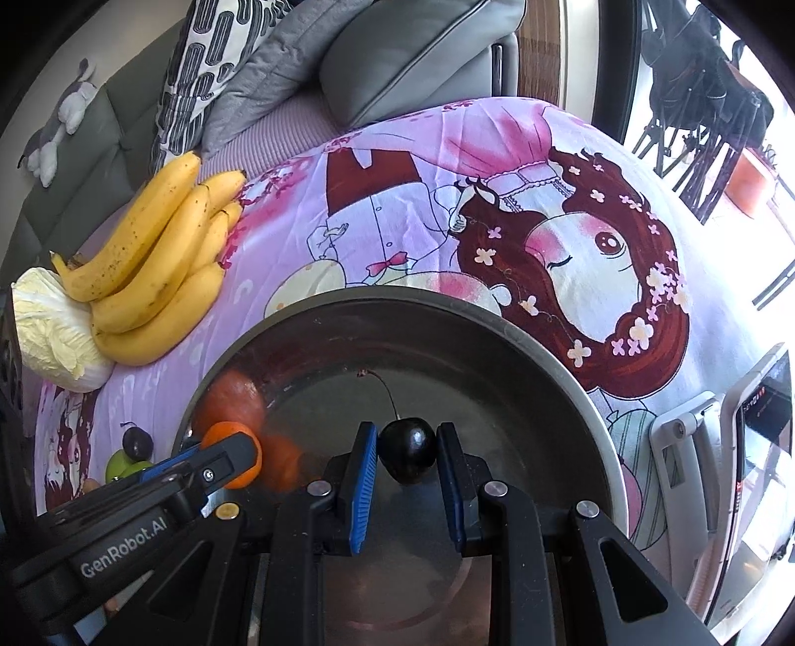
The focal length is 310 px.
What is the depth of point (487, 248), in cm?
17.2
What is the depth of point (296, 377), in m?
0.17
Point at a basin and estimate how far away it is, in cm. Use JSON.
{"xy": [497, 318], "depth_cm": 12.5}
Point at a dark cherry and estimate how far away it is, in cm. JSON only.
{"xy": [409, 447], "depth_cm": 11.2}
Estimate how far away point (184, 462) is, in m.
0.09
